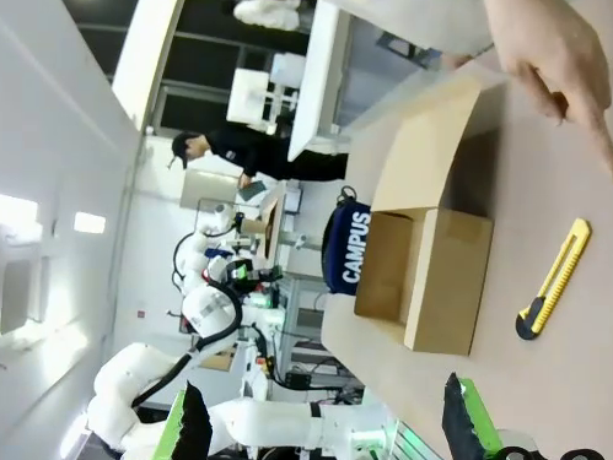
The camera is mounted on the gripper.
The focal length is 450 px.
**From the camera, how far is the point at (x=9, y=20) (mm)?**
1975 millimeters

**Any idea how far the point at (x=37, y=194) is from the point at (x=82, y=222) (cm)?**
122.9 centimeters

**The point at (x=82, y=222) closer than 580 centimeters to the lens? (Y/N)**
Y

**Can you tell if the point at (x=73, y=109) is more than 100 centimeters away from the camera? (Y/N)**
Y

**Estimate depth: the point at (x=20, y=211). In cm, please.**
267.0 centimeters

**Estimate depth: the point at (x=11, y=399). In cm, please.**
259.6 centimeters

